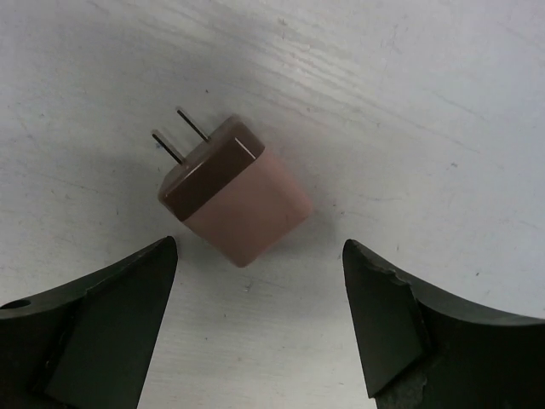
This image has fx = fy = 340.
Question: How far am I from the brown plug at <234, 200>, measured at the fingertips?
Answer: about 1.4 in

